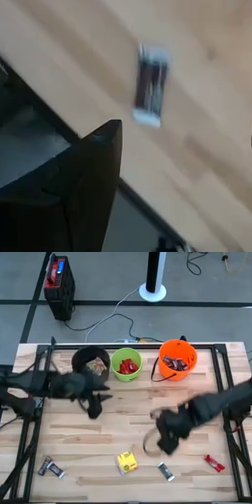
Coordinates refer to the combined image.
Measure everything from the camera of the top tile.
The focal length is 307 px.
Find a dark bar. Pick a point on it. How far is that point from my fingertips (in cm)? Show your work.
Where the fingertips would meet: pixel (196, 136), depth ≈ 10.9 cm
Dark bar: pixel (151, 86), depth ≈ 30.2 cm
Forward = object depth - fingertip depth = 30.2 - 10.9 = 19.3 cm
Right of the fingertips ≈ -2.6 cm
Down from the fingertips ≈ -1.7 cm
Total distance = sqrt(forward^2 + right^2 + down^2) = sqrt(19.3^2 + (-2.6)^2 + (-1.7)^2) = 19.5 cm
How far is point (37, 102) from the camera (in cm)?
35.2
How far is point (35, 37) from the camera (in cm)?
32.2
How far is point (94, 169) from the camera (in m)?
0.074
